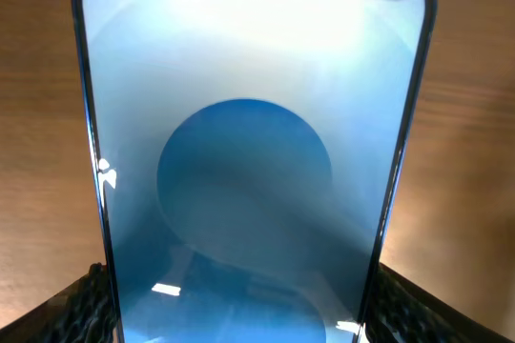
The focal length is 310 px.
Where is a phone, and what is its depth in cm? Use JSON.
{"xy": [249, 93], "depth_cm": 7.6}
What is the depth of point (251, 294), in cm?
9.1
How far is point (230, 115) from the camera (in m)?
0.077
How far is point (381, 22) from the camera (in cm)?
6.9
